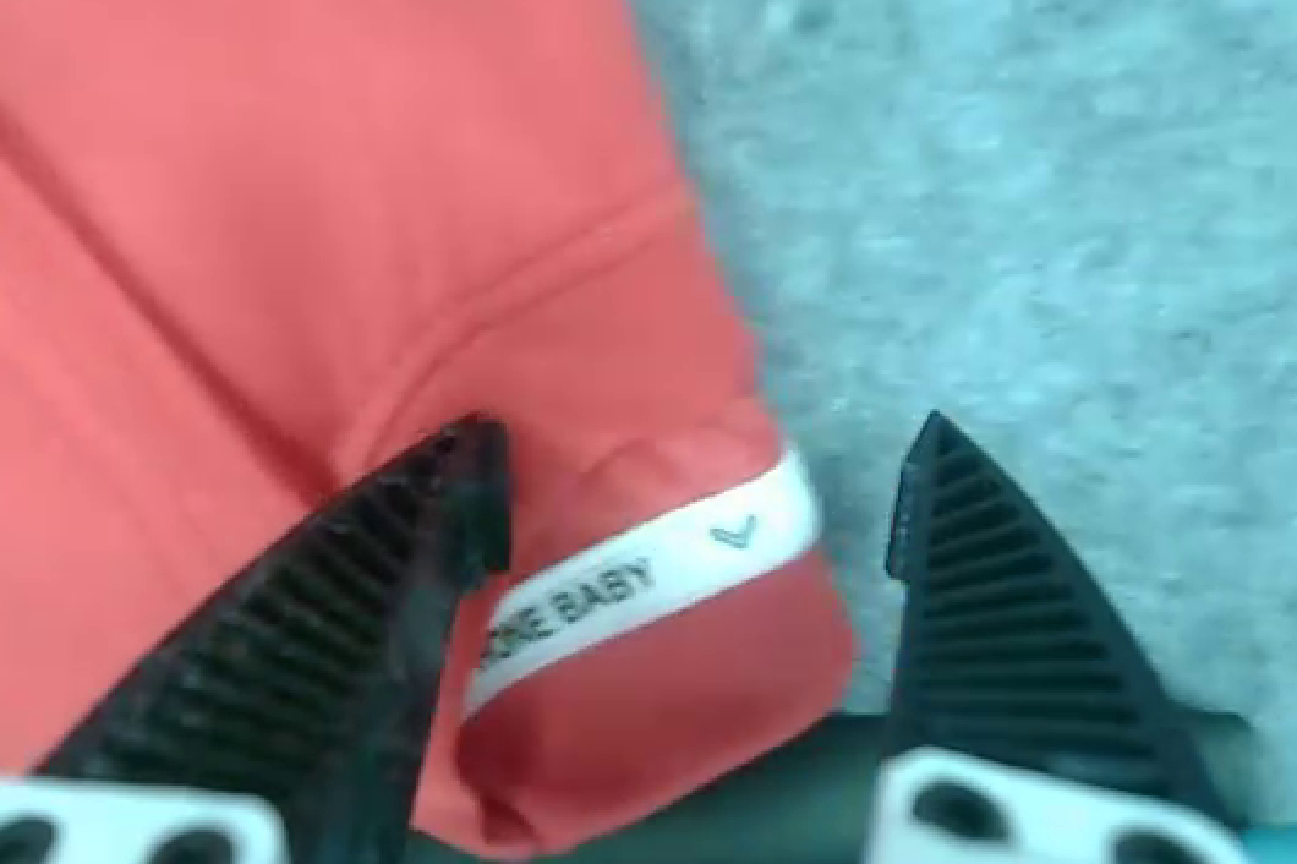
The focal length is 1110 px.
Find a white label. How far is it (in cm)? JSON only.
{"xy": [701, 549], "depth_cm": 12.7}
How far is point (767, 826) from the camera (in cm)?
14.0
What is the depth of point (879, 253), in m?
0.116
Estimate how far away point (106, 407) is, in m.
0.127
